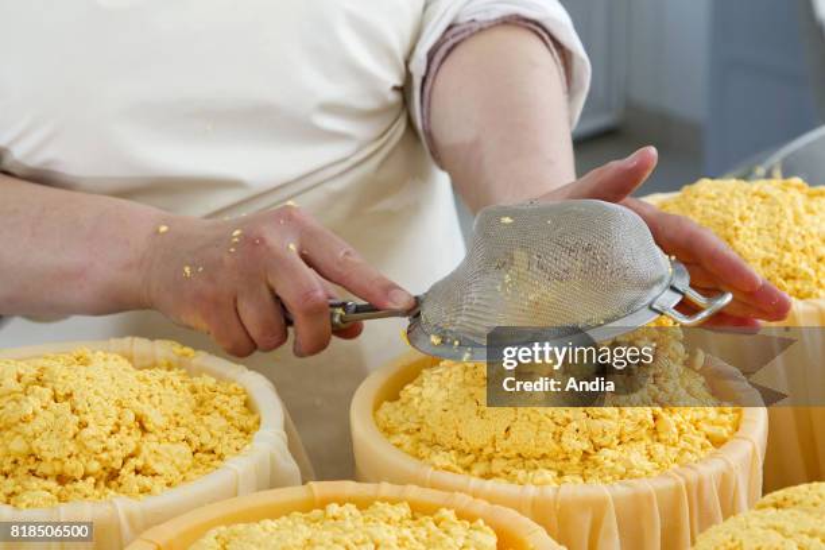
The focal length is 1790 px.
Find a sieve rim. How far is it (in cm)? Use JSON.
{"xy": [593, 333], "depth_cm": 111.4}
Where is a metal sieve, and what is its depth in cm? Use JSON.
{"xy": [549, 281], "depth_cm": 112.0}
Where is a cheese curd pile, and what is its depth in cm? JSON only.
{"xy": [558, 433], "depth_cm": 111.3}
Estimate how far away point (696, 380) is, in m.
1.182
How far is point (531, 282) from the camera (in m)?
1.122
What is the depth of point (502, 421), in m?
1.122
